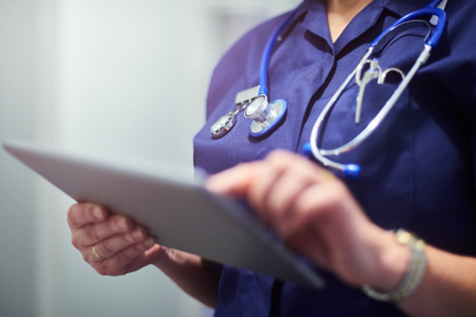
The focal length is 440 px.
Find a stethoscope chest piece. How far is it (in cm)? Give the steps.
Location: (264, 114)
Endpoints: (249, 133), (280, 99)
Size in pixels = √((280 - 249)² + (133 - 99)²) = 46 px
True size ≈ 5.1 cm
Depth = focal length × true size / size in pixels = 440 × 5.1 / 46 = 48.8 cm
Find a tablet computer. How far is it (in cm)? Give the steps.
Location: (167, 210)
Endpoints: (8, 141), (322, 281)
Size in pixels = √((322 - 8)² + (281 - 141)²) = 344 px
True size ≈ 27.3 cm
Depth = focal length × true size / size in pixels = 440 × 27.3 / 344 = 34.9 cm
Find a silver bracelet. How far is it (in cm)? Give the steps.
Location: (409, 273)
Endpoints: (388, 300), (421, 239)
Size in pixels = √((421 - 388)² + (300 - 239)²) = 69 px
True size ≈ 5.1 cm
Depth = focal length × true size / size in pixels = 440 × 5.1 / 69 = 32.5 cm
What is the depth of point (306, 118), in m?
0.465
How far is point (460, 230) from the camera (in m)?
0.394
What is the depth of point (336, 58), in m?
0.492
